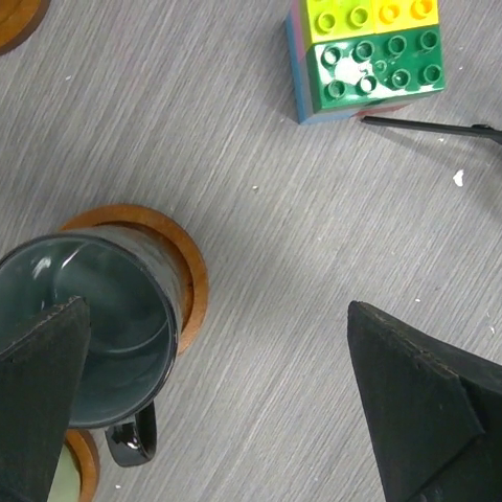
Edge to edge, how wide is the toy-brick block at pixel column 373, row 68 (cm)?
3.1 centimetres
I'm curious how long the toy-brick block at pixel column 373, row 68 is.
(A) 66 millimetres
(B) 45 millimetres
A
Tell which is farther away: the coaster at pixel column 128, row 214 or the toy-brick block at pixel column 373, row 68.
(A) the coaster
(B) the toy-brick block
A
